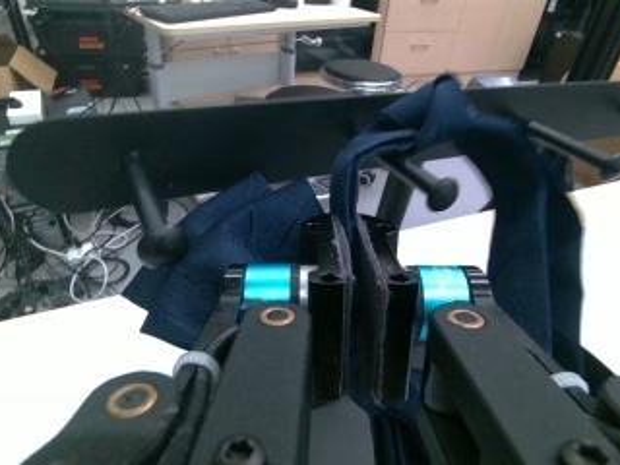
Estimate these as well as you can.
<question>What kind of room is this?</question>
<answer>A cluttered lab or workshop</answer>
<question>In this picture, how far from the camera is the dark blue cloth located at 529,223?</question>
<answer>11 cm</answer>
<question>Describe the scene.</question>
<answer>A black gripper holds a strip of dark blue fabric beside a black rack with rounded pegs, above a white table. Behind it are a desk, a round stool, light wooden drawers and a tangle of cables on the floor.</answer>
<question>Which is further into the scene, the black rack located at 214,146 or the surface at 262,384?</question>
<answer>The black rack located at 214,146</answer>
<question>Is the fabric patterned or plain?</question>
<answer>It looks plain, in a solid dark blue.</answer>
